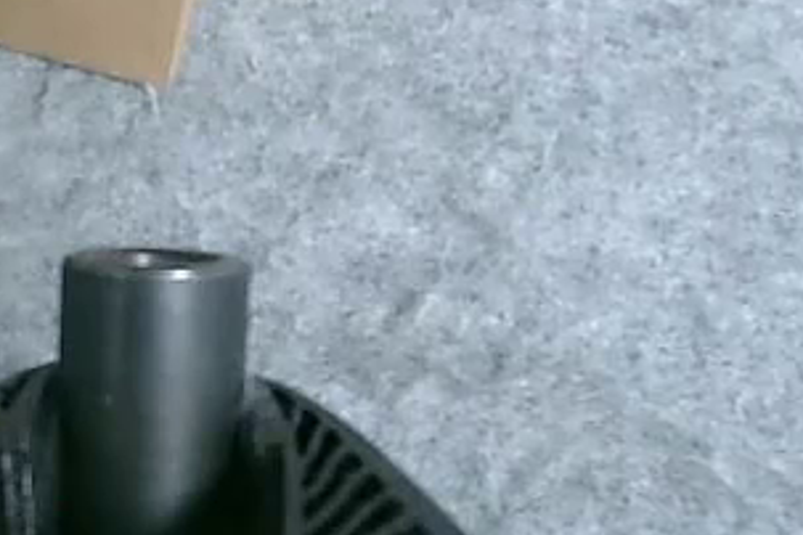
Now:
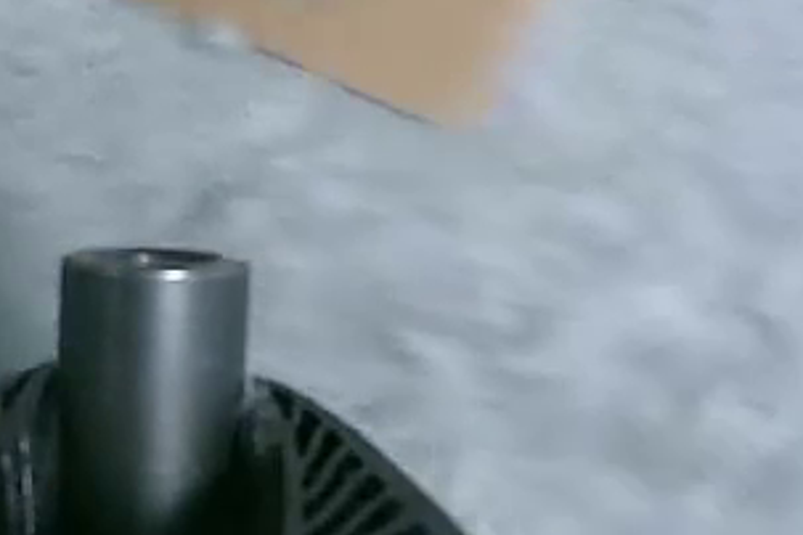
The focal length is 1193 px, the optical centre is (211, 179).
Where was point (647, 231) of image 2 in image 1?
[356, 153]
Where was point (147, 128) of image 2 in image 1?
out of view
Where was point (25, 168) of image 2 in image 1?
out of view
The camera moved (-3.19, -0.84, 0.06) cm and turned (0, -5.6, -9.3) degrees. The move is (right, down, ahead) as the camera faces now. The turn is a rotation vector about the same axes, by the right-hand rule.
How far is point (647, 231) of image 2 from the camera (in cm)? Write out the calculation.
Match in image 1: (356, 153)
Lens distortion: small
Corrected for the turn = (356, 153) rotated by (0, 5.6, 9.3) degrees = (478, 186)
Parallax in x = 478 − 647 = -169 px
Pixels from centre = 478 − 211 = 267 px
Depth = (focal length × move right − pixels from centre × move ahead) ÷ parallax = (1193 × (-3.19) − 267 × 0.06) ÷ (-169) = (-3805.67 − 16.02) ÷ (-169) = -3821.69 ÷ (-169) = 22.6 cm
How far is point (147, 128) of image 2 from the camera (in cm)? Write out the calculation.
Match in image 1: out of view, so can't triangulate
Depth ≈ 22.3 cm
